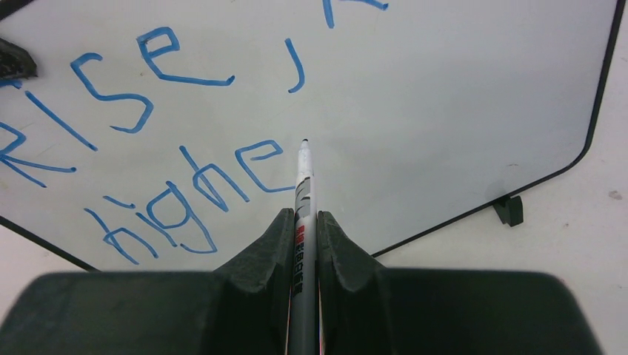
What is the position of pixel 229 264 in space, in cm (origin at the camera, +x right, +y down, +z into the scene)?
(-2.2, 2.3, 8.5)

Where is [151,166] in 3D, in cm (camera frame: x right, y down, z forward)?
(-10.2, -0.7, 20.4)

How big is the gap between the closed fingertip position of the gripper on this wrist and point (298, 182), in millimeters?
16

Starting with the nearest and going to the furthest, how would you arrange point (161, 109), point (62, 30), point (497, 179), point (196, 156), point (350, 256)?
point (350, 256) → point (62, 30) → point (161, 109) → point (196, 156) → point (497, 179)

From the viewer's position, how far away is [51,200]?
0.659 feet

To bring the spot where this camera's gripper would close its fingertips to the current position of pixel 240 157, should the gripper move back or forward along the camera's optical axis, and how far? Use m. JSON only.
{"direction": "forward", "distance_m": 0.063}

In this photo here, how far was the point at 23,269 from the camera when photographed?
1.366ft

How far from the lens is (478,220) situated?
322mm

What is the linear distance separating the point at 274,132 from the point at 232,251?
119mm

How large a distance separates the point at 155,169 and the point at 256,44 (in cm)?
10.4

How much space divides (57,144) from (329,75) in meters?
0.16

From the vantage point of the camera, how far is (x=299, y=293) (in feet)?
0.32

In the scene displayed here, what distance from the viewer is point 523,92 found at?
0.23 m

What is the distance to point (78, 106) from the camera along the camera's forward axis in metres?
0.17

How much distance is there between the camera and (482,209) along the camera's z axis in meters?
0.32

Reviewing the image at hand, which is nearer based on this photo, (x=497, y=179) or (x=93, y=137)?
(x=93, y=137)

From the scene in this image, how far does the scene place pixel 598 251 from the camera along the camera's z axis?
0.30 metres

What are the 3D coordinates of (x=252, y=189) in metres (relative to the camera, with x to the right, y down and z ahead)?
(-0.043, 0.009, 0.231)

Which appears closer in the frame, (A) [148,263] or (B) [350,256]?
(B) [350,256]

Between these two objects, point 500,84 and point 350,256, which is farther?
point 500,84

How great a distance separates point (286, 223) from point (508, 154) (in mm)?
231

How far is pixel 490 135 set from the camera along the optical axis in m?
0.25

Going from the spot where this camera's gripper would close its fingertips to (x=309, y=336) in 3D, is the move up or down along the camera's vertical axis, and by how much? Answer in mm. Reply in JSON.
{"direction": "down", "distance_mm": 25}

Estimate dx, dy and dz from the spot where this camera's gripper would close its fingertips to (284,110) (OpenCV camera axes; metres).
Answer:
(-0.013, -0.059, 0.047)

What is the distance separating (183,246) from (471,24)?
25.1 centimetres

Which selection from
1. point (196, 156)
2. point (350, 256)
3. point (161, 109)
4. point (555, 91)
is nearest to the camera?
point (350, 256)

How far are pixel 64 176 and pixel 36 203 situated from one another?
3.0 centimetres
